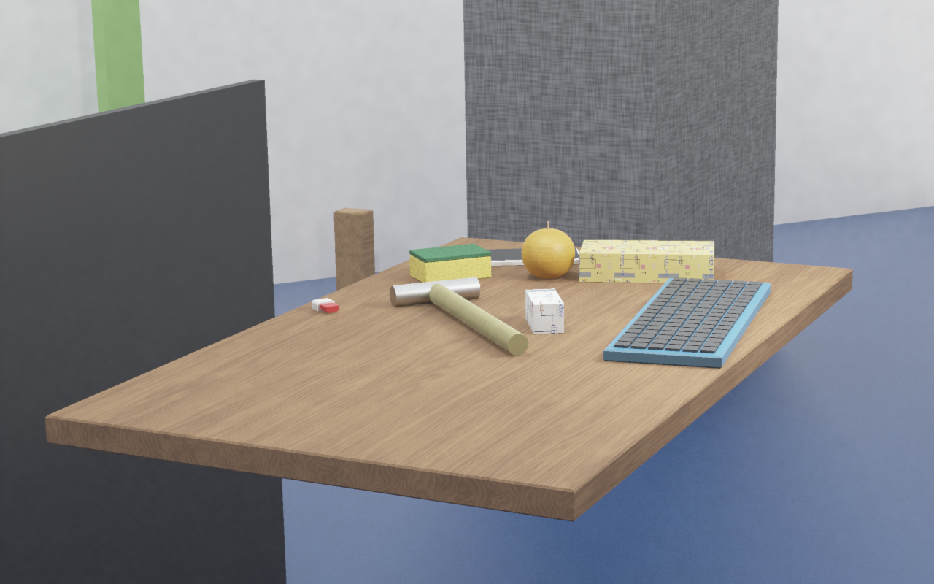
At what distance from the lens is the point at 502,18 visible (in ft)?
12.790

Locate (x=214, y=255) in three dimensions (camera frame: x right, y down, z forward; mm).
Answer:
(-370, -54, 2725)

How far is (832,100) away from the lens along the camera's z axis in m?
5.983

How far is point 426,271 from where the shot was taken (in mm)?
2404

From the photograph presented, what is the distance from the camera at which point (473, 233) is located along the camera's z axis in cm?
403.8

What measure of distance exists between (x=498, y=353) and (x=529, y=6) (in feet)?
6.273

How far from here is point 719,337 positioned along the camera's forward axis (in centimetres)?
205.8

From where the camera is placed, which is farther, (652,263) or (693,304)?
(652,263)

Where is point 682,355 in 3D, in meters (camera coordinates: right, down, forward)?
(0.233, 0.068, 2.006)

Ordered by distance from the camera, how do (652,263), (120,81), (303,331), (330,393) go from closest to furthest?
(330,393) → (303,331) → (652,263) → (120,81)

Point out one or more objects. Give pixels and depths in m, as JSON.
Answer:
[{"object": "hammer", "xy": [460, 309], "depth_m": 2.196}, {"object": "keyboard", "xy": [689, 323], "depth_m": 2.121}]

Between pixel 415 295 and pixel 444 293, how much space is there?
0.045 m

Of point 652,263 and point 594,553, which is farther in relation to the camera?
point 594,553

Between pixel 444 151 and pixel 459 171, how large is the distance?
0.077m

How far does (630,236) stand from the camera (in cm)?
387.7

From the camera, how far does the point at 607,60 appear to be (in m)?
3.815

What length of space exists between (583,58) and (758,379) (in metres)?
0.905

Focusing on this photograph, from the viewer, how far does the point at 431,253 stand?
2.428 meters
